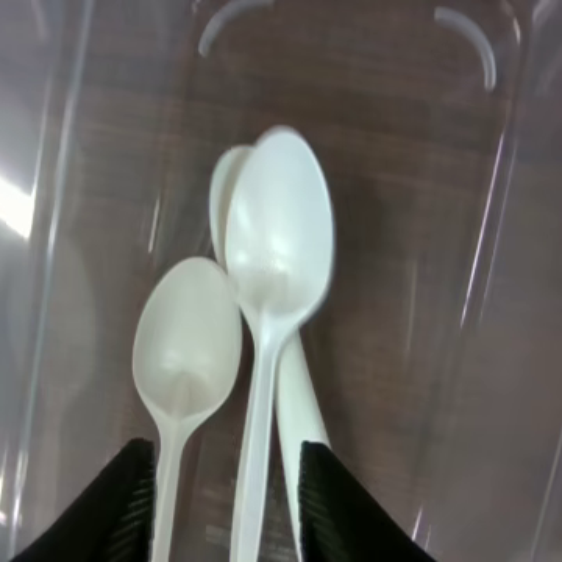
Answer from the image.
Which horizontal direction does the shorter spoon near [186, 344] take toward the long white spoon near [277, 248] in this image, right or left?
Right.
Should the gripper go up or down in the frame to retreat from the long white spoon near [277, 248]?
Down.
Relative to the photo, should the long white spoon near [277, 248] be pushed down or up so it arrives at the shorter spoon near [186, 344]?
Down.
